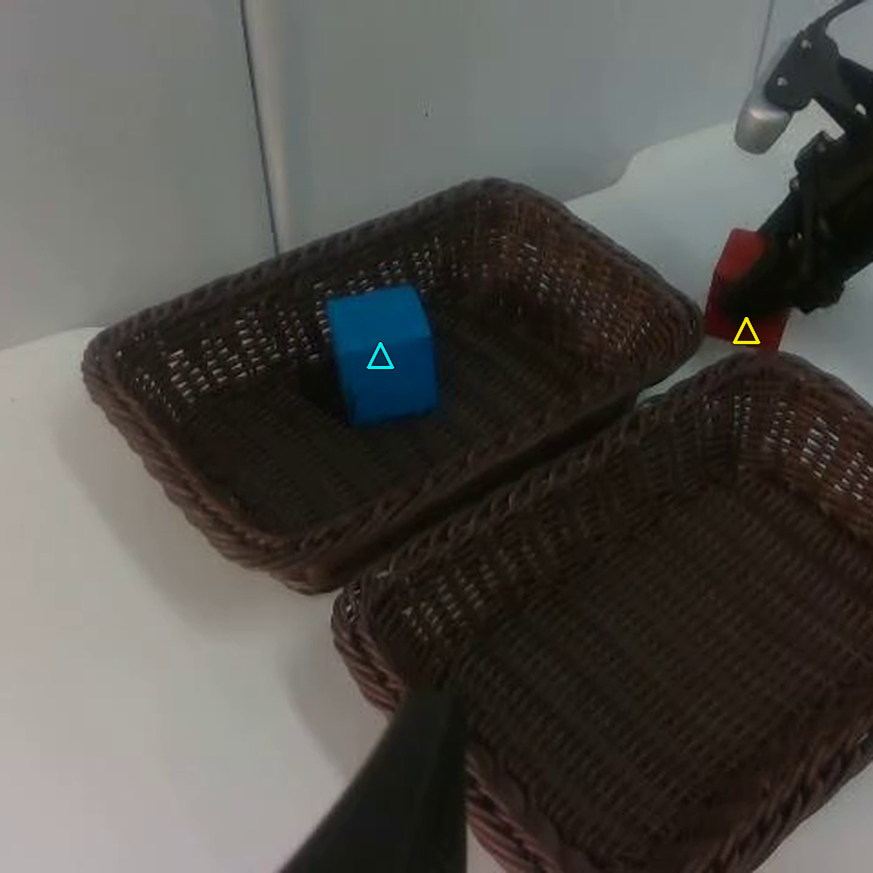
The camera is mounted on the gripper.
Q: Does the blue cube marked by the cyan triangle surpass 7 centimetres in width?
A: No.
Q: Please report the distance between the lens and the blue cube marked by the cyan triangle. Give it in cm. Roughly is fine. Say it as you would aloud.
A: Fifty-eight centimetres.
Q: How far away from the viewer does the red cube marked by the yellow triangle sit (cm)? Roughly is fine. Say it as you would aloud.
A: Sixty-seven centimetres.
